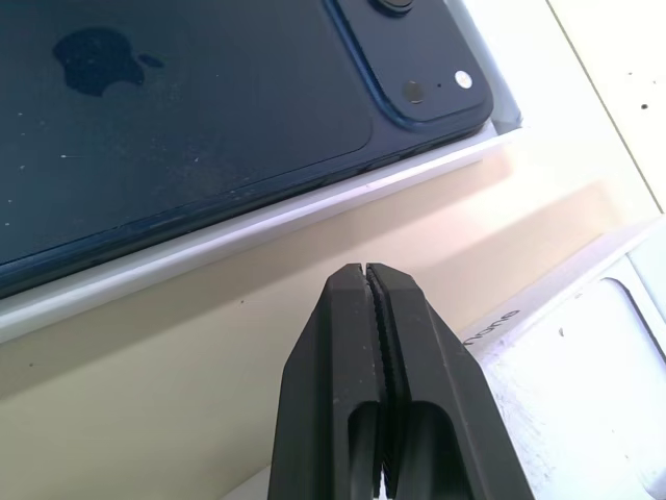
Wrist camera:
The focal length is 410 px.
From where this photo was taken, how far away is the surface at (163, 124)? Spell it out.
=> Ten centimetres
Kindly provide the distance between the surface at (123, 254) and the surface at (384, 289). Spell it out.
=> Six centimetres
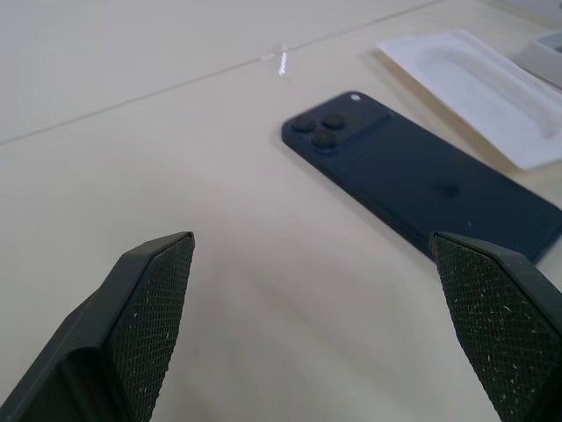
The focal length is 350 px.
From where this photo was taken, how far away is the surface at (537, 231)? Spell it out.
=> Seventeen centimetres
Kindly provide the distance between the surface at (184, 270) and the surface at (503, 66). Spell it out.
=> Thirty-one centimetres
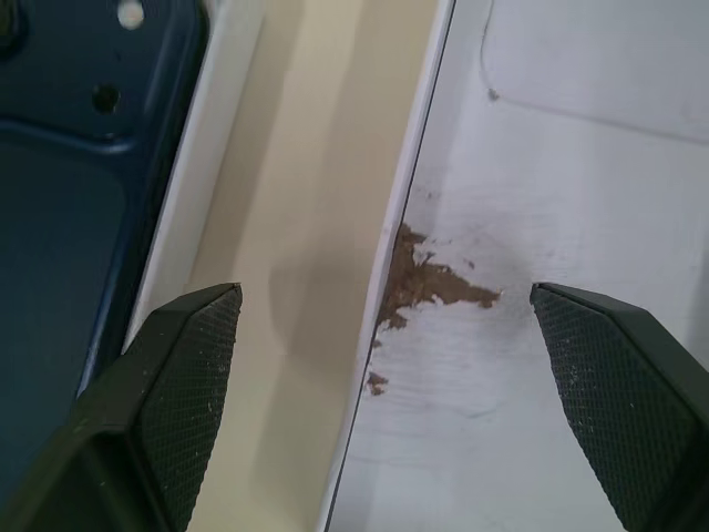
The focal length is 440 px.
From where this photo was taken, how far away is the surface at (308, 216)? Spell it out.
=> Thirteen centimetres
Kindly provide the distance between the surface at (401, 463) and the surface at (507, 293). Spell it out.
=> Six centimetres
